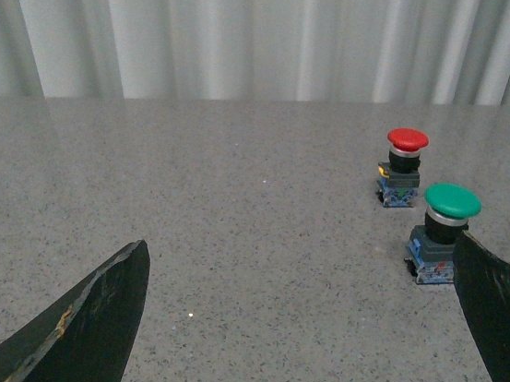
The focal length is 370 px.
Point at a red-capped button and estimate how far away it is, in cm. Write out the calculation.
Pixel: (407, 138)
Opposite edges: (387, 134), (427, 144)
Apparent span = √((427 - 387)² + (144 - 134)²) = 41 px
Actual span ≈ 3.8 cm
Depth = focal length · actual span / apparent span = 370 · 3.8 / 41 = 34.3 cm
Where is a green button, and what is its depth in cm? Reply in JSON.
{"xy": [452, 200], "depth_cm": 27.1}
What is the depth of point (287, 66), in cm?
67.3
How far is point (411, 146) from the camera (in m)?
0.353
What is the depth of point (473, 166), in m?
0.476
